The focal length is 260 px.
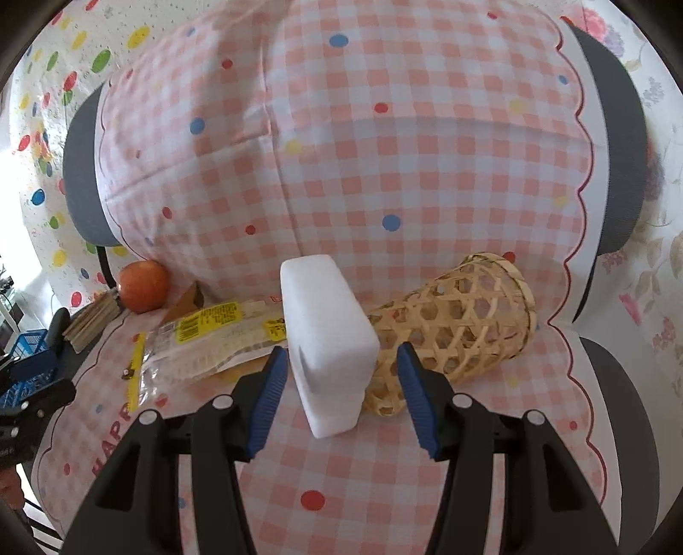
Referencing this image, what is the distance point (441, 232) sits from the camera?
20.4cm

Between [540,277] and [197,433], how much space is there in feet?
0.92

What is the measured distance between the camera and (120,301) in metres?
0.29

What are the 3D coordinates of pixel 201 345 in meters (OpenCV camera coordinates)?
(-0.116, 0.047, 0.194)

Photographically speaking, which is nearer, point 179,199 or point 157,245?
point 179,199

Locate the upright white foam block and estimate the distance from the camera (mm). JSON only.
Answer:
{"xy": [329, 337], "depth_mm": 100}

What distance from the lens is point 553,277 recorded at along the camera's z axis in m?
0.20

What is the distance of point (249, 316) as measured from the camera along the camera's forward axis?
0.22 m

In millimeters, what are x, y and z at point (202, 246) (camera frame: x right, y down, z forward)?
(-139, -42, 238)

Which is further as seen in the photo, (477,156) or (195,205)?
(195,205)

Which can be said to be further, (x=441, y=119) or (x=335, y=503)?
(x=441, y=119)

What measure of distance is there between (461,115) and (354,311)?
0.16 metres

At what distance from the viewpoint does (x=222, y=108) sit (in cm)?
16.1

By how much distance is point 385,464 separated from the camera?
142mm

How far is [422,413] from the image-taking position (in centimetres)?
7.7

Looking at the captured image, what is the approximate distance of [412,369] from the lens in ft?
0.32

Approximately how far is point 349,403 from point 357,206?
0.480 feet

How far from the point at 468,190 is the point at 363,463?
0.21m
